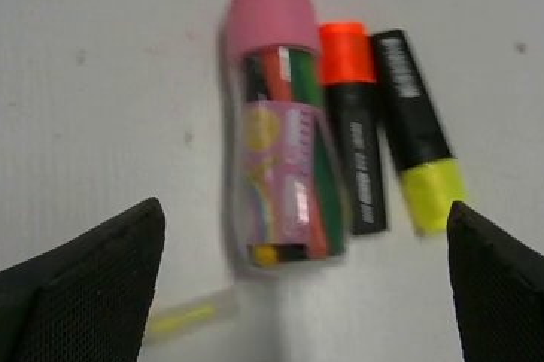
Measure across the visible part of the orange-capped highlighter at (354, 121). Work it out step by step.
True size ≈ 10.4 cm
Opposite edges: (341, 23), (369, 234)
Size in the image = √((369 - 341)² + (234 - 23)²) = 213 px
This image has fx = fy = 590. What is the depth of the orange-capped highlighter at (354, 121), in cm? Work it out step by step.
Distance from the camera = focal length · true size / size in the image = 590 · 10.4 / 213 = 28.8 cm
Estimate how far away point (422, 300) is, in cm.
28.0
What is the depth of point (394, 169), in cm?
29.3
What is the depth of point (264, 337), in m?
0.259
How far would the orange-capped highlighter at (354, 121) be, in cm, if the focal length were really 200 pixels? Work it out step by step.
Distance from the camera = focal length · true size / size in the image = 200 · 10.4 / 213 = 9.8 cm
